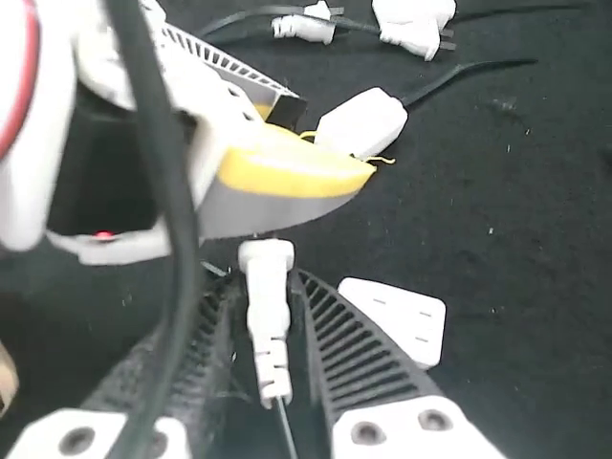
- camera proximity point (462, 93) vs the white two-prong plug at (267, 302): the white two-prong plug at (267, 302)
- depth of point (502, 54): 28.8 cm
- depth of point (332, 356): 9.3 cm
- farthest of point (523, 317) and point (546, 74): point (546, 74)
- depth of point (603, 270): 23.4 cm
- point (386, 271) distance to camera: 21.8 cm
